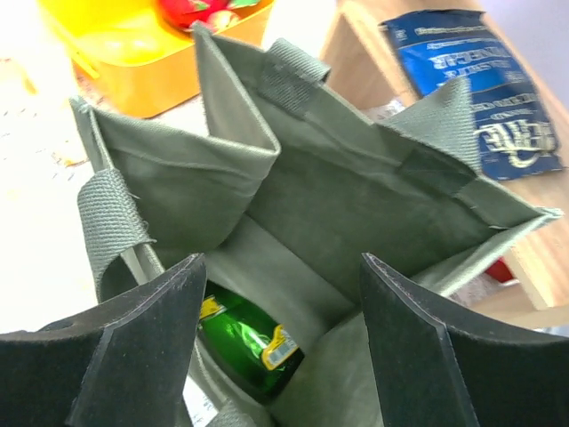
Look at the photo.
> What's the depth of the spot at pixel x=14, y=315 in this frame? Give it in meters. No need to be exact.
about 0.37 m
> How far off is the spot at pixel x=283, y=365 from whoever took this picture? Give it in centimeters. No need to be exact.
about 36 cm
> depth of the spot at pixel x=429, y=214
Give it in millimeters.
about 242 mm
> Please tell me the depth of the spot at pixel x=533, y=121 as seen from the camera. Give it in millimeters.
about 334 mm
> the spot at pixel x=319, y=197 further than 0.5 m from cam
no
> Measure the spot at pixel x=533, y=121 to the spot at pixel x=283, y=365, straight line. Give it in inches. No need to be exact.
about 14 in
